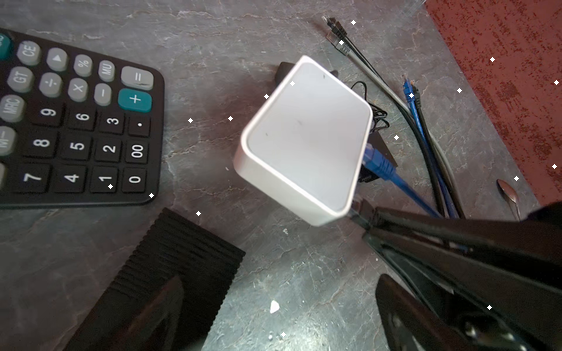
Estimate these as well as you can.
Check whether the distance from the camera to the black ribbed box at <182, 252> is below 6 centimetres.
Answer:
Nope
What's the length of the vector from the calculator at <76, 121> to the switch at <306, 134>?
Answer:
~16.1 centimetres
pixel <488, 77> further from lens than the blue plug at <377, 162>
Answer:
Yep
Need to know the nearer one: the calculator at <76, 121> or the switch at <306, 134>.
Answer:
The switch
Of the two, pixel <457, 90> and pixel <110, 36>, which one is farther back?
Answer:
Pixel <457, 90>
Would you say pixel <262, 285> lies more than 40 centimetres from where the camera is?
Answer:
Nope
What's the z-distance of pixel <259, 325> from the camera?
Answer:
~16.0 centimetres
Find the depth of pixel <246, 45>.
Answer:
~25.0 centimetres
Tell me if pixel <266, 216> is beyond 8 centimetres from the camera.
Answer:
Yep
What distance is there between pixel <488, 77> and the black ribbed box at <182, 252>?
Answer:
~73.8 centimetres
